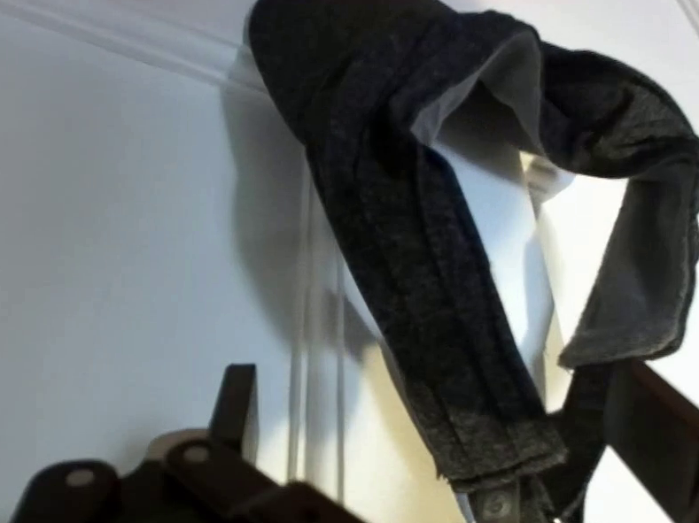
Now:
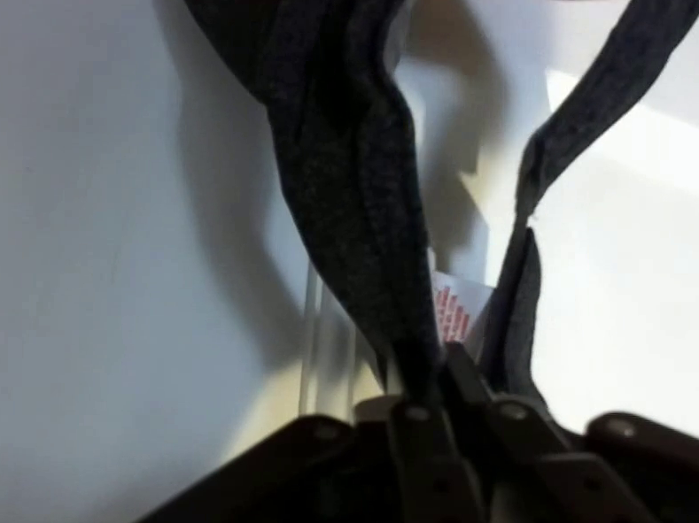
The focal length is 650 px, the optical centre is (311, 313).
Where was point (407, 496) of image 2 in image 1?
on the gripper
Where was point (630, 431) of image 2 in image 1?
on the gripper
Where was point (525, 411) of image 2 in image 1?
on the gripper
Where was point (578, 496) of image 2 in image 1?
on the gripper
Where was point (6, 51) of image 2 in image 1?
out of view
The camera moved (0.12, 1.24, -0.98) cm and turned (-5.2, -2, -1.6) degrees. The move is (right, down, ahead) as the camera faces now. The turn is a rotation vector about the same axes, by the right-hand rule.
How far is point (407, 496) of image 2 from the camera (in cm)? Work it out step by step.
Same point in image 1: it moves with the camera, so can't triangulate
Estimated depth ≈ 9.5 cm
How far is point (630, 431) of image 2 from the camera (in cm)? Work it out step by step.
Same point in image 1: it moves with the camera, so can't triangulate
Estimated depth ≈ 11.8 cm
